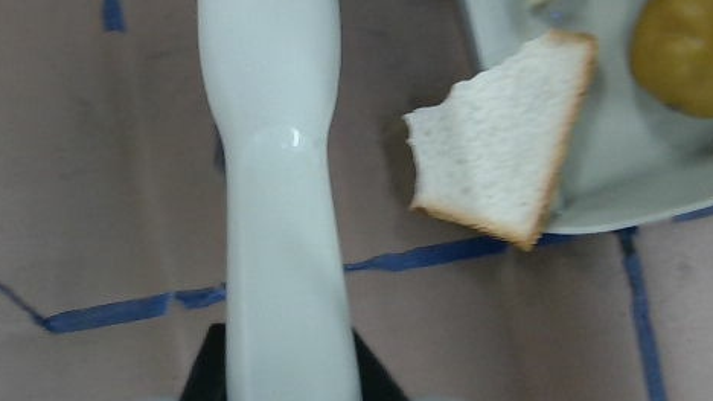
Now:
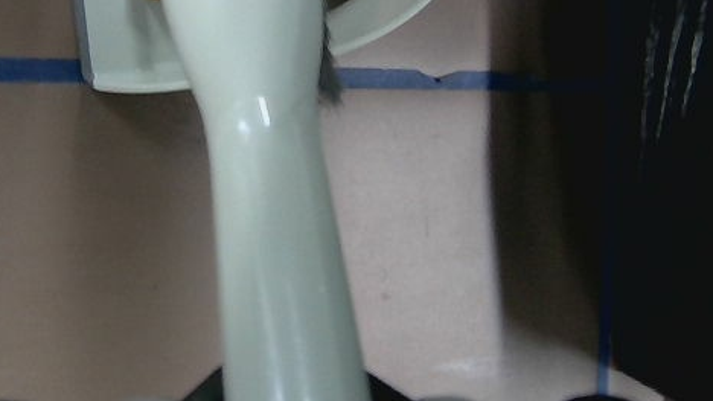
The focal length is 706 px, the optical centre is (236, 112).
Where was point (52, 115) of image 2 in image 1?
[475, 282]
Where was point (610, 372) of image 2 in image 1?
out of view
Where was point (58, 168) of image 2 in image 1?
[488, 325]
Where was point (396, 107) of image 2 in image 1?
out of view
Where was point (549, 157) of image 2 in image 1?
out of view
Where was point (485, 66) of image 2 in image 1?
out of view
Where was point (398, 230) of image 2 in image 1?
out of view
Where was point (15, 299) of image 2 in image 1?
out of view
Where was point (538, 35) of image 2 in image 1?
out of view
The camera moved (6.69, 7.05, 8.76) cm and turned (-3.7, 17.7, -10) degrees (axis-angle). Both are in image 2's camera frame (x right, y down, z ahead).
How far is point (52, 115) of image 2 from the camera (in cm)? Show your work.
Same point in image 1: (475, 282)
Lens distortion: small
With the camera's turn undone = (475, 282) rotated by (3.7, -17.7, 10) degrees = (221, 246)
Shift in x = 221 - 52 = 169 px
Pixels from centre = 221 - 236 = -15 px
Depth = (focal length · move right - pixels from centre · move ahead) / shift = (706 · 6.69 - (-15) · 8.76) / 169 = (4723.14 - (-131.4)) / 169 = 4854.54 / 169 = 28.7 cm
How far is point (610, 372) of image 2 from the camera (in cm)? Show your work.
Same point in image 1: out of view, so can't triangulate
Estimated depth ≈ 41.8 cm
